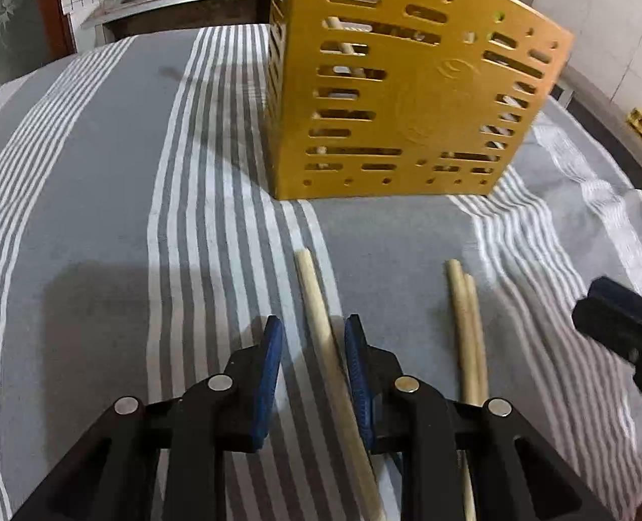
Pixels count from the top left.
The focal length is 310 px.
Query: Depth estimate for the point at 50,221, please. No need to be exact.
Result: Around 130 mm
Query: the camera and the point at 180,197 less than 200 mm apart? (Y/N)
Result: Y
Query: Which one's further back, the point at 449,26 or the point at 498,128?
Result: The point at 498,128
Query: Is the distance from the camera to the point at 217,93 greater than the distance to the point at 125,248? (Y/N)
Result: Y
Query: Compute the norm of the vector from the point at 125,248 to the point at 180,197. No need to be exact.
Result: Around 42 mm
